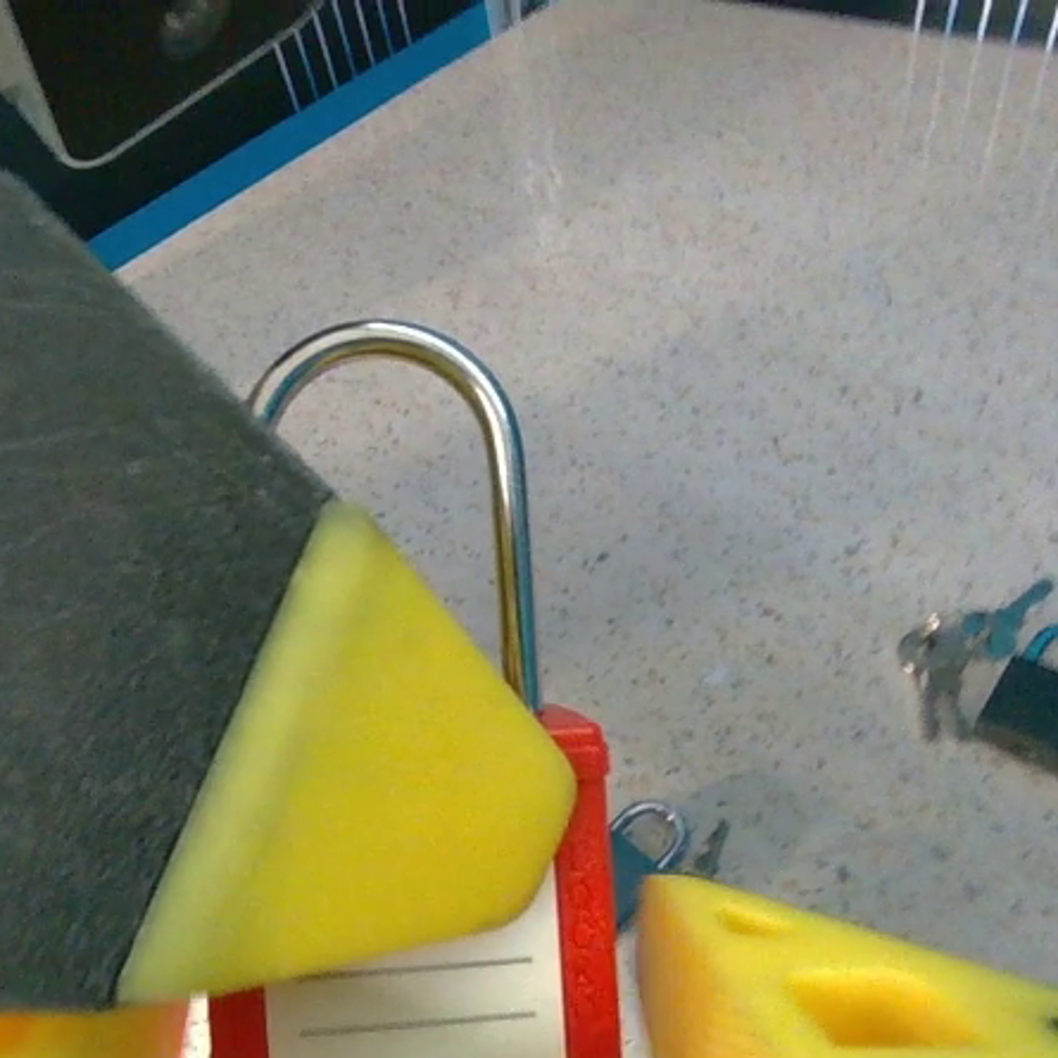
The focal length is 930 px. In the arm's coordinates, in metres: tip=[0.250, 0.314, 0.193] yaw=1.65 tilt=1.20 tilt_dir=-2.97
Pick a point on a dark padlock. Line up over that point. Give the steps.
Dark padlock: pixel (1056, 700)
Spot straight below the gripper: (414, 925)
Offset right in the picture: about 0.150 m
Offset up in the picture: about 0.113 m
Picture right, in the arm's axes = (cos(yaw), sin(yaw)) = (cos(1.65), sin(1.65)) = (-0.079, 0.997)
Picture up, in the arm's axes = (-sin(yaw), cos(yaw)) = (-0.997, -0.079)
Move = offset right * picture right + offset up * picture up = 0.150 * (-0.079, 0.997) + 0.113 * (-0.997, -0.079) = (-0.125, 0.141) m
New position = tip + move = (0.250, 0.314) + (-0.125, 0.141) = (0.125, 0.455) m
Distance to move = sqrt((-0.125)^2 + 0.141^2) = 0.188 m
Lined up before the move (within 0.02 m)? 0.188 >= 0.02, so no
